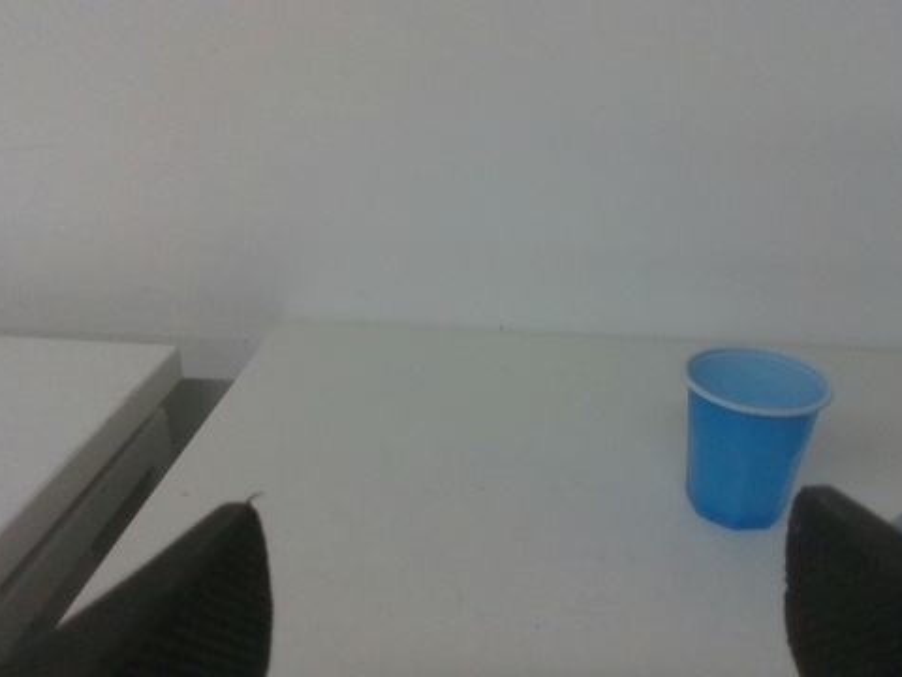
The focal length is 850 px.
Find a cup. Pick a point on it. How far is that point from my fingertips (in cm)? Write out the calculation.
Where the fingertips would meet: at (535, 547), depth ≈ 11.9 cm
Cup: at (739, 469), depth ≈ 41.2 cm
Forward = object depth − fingertip depth = 41.2 − 11.9 = 29.3 cm
Right of the fingertips ≈ 10.8 cm
Down from the fingertips ≈ 3.3 cm
Distance = √(forward² + right² + down²) = √(29.3² + 10.8² + 3.3²) = 31.4 cm
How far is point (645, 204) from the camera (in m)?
0.595
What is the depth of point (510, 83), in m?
0.564
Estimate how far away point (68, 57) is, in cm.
57.4
